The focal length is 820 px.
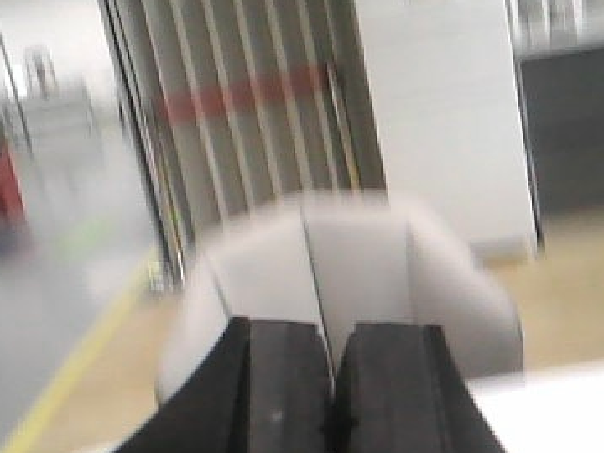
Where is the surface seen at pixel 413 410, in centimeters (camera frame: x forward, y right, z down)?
(9.3, 1.3, 2.1)

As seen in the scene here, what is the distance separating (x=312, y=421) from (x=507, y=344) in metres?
1.04

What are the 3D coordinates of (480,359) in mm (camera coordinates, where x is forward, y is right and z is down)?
(1110, 242, 180)

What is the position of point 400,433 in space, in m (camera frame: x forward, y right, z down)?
(0.089, 0.011, 0.022)

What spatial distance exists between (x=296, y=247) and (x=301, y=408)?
3.699 feet

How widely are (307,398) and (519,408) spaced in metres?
0.83

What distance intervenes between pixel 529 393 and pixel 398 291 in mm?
315

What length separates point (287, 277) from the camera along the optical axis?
1.21 meters

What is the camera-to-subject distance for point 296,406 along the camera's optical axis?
9.5 cm

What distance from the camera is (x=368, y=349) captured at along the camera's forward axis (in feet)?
0.35

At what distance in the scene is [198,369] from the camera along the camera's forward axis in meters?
0.10

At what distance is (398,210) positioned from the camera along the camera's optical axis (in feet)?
4.02

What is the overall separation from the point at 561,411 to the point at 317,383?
81.8cm

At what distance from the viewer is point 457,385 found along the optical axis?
0.322ft

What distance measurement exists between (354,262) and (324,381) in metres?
1.10

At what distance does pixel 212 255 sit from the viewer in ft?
3.96

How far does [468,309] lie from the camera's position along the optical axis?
1120 mm

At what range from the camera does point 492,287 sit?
113.0cm
